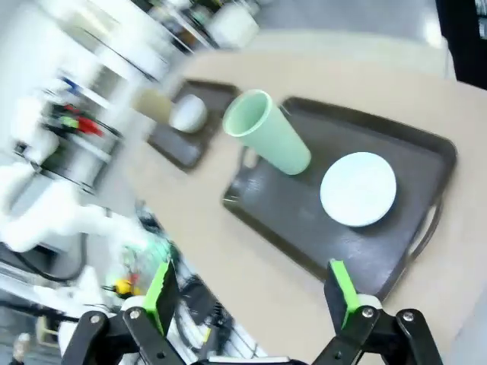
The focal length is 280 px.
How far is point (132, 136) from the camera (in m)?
3.616
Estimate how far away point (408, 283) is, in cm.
32.2
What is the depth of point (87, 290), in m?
1.049
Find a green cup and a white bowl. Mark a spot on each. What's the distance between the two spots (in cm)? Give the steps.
Green cup: pixel (275, 129), depth ≈ 41.0 cm
White bowl: pixel (358, 192), depth ≈ 38.4 cm
Difference in the image plane ≈ 15.3 cm
Depth difference = 41.0 − 38.4 = 2.6 cm
Distance = √(difference in the image plane² + depth difference²) = √(15.3² + 2.6²) = 15.5 cm
